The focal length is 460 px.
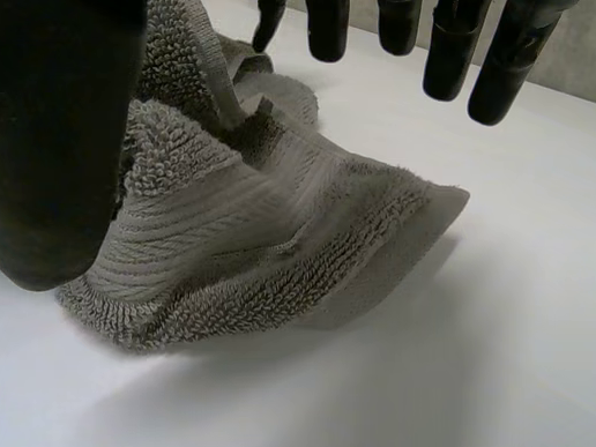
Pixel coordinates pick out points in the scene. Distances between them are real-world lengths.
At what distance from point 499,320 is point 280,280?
0.339ft

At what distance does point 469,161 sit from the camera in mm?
349

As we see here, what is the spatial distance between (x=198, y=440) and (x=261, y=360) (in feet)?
0.11

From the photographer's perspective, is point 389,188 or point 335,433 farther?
point 389,188

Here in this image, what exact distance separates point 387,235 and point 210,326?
78 mm

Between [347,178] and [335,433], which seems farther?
[347,178]

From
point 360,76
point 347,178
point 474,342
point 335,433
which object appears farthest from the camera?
point 360,76

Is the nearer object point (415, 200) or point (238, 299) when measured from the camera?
point (238, 299)

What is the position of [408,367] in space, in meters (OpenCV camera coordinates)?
(0.042, 0.055, 0.173)

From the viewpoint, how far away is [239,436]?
0.15 m

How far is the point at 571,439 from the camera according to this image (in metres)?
0.16

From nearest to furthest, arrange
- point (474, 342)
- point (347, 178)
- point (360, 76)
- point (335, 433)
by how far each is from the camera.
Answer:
1. point (335, 433)
2. point (474, 342)
3. point (347, 178)
4. point (360, 76)

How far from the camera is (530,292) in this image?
0.722ft

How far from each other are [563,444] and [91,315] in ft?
0.55

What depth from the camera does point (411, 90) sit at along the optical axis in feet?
1.60

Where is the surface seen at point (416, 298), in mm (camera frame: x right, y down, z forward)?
(53, 34, 203)

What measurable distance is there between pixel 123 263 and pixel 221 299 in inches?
1.45

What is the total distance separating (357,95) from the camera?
45.3cm

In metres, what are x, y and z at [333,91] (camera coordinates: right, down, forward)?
(0.035, -0.131, 0.450)

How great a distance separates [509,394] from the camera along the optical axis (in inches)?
6.66

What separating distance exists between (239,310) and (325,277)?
3.4 centimetres

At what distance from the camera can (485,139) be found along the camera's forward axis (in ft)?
1.29

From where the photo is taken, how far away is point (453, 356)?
18.0cm
